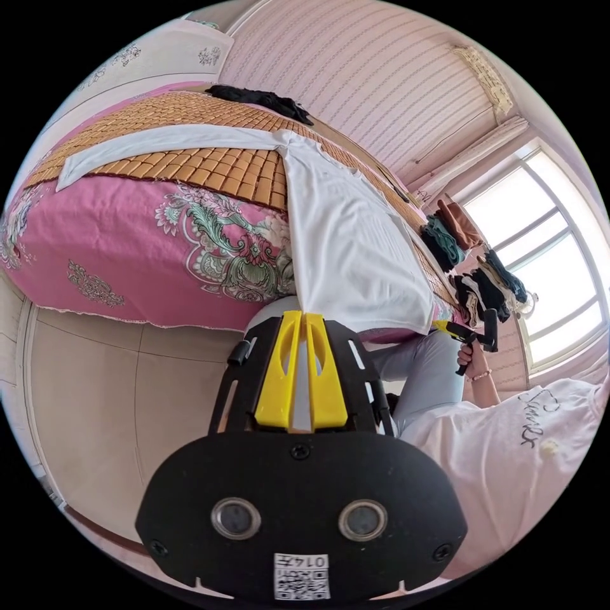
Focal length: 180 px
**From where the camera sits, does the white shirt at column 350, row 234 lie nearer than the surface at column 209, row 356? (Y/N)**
Y

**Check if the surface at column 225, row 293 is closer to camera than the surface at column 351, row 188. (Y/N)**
Y

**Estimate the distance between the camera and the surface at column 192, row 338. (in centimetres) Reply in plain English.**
Close to 56.2 cm.

